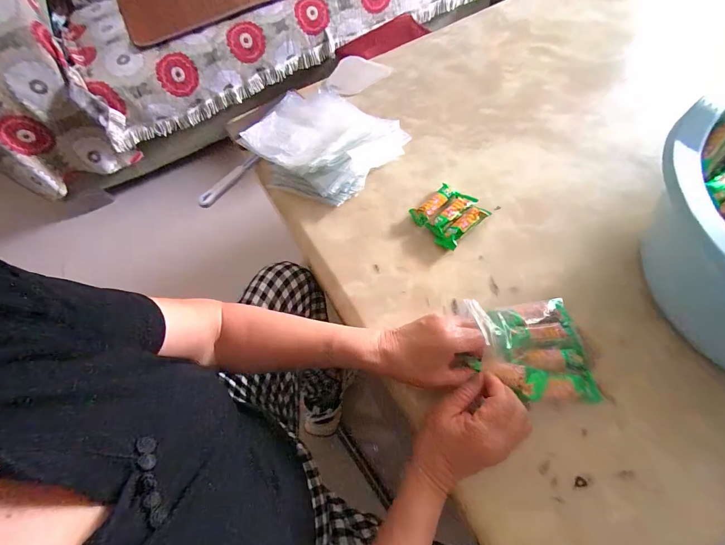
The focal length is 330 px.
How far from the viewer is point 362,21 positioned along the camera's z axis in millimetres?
1076

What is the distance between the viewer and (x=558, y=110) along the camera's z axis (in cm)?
60.4

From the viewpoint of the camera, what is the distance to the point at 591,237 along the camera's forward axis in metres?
0.455

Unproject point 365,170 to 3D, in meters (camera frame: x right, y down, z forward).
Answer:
(0.004, -0.163, 0.519)

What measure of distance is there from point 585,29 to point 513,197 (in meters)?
0.494

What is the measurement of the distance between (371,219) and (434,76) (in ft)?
1.329

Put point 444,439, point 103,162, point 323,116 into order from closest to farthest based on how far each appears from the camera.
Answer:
point 444,439
point 323,116
point 103,162

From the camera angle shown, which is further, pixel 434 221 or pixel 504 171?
pixel 504 171

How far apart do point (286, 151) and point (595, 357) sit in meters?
0.515

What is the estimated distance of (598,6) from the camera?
0.749 m

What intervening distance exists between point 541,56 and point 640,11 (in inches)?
11.47

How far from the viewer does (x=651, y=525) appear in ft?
1.027

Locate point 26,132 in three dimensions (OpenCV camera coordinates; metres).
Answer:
(-0.916, -0.381, 0.886)

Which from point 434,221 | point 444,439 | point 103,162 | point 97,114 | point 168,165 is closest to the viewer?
point 444,439

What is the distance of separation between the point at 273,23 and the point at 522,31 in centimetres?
72.5

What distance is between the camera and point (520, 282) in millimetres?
437

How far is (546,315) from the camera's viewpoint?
1.257 ft

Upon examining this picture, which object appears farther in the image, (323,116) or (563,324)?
(323,116)

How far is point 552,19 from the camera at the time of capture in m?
0.748

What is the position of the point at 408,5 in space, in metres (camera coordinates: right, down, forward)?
(0.162, -0.935, 1.142)

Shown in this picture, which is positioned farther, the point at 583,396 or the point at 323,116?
the point at 323,116

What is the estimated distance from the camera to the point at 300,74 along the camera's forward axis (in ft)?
3.717

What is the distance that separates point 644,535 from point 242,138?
0.695m
